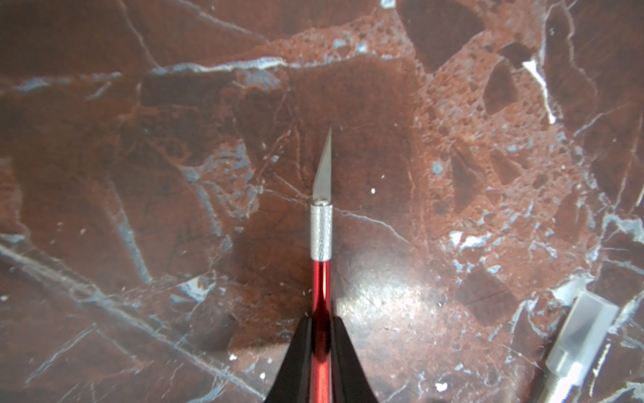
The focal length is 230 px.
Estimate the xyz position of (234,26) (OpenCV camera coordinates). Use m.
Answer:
(-0.028, -0.053, 0.073)

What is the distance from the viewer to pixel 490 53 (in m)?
0.08

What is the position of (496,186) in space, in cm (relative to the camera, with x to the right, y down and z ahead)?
(7.4, -0.6, 9.5)

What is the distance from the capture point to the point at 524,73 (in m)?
0.09

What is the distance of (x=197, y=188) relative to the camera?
8.1cm

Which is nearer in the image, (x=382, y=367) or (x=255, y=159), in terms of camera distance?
(x=255, y=159)

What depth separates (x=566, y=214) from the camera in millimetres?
101

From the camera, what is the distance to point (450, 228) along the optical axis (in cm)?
9.6

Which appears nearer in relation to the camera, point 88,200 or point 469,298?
point 88,200

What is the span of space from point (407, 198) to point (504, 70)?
58mm

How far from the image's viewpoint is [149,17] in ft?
0.23

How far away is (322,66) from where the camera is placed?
0.08 metres

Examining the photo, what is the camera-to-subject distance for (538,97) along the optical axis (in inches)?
3.52

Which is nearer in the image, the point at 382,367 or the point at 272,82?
the point at 272,82

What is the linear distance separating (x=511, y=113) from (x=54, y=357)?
199 millimetres

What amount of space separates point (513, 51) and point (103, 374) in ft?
0.65

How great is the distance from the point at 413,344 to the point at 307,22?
131 millimetres

